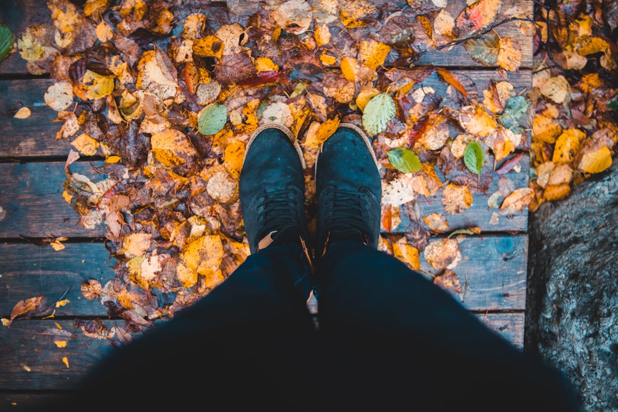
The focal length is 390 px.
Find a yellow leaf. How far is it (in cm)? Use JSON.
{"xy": [172, 147], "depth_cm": 64.2}
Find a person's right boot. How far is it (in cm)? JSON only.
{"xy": [347, 190], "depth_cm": 65.8}
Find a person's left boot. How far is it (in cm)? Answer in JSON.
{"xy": [273, 189], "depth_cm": 66.3}
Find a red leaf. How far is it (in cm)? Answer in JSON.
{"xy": [264, 78], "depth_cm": 64.1}
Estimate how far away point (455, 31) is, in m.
0.641
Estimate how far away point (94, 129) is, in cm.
65.2
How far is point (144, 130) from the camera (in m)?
0.642
